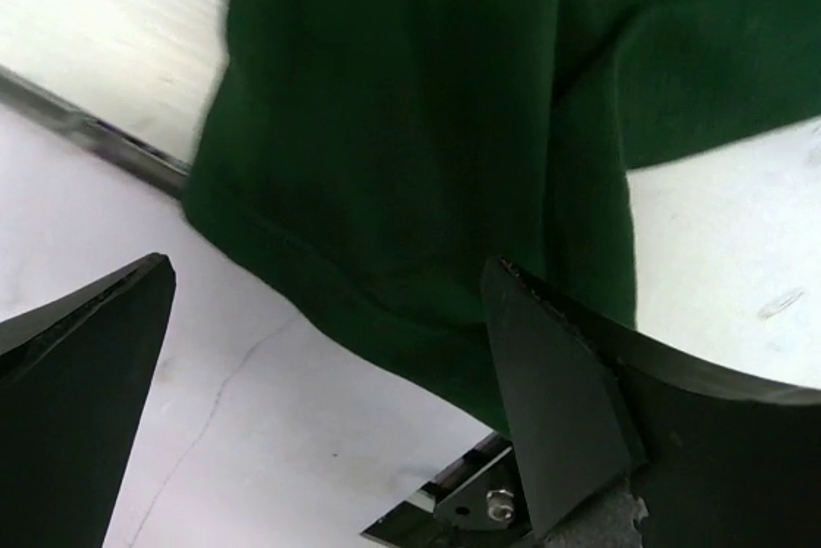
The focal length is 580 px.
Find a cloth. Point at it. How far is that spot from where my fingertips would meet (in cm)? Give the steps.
Where the fingertips would meet: at (327, 268), depth ≈ 14.9 cm
Cloth: at (476, 30), depth ≈ 14.6 cm
Ahead = object depth − fingertip depth = 14.6 − 14.9 = -0.3 cm
Right of the fingertips ≈ 3.8 cm
Down from the fingertips ≈ -6.1 cm
Distance = √(ahead² + right² + down²) = √((-0.3)² + 3.8² + (-6.1)²) = 7.2 cm
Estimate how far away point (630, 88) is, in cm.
14.9
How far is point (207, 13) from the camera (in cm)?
15.6
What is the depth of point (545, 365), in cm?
10.3
